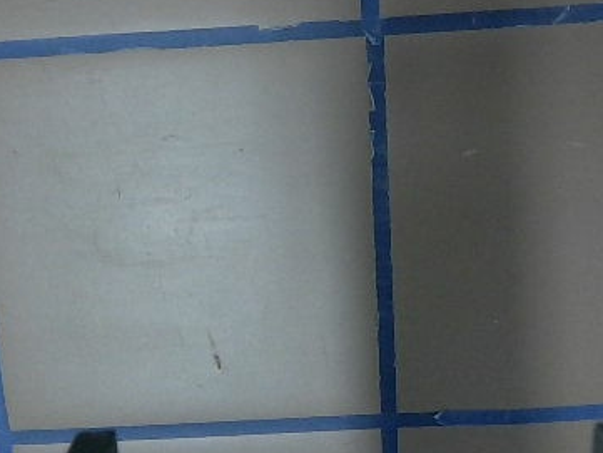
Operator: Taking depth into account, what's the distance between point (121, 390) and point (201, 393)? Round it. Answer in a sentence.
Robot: The actual distance between point (121, 390) and point (201, 393) is close to 5 centimetres.
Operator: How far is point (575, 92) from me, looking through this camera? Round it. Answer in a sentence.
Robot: Measured from the camera, point (575, 92) is 43 centimetres away.
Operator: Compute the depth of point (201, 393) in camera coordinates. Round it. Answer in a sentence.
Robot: The camera is separated from point (201, 393) by 48 centimetres.
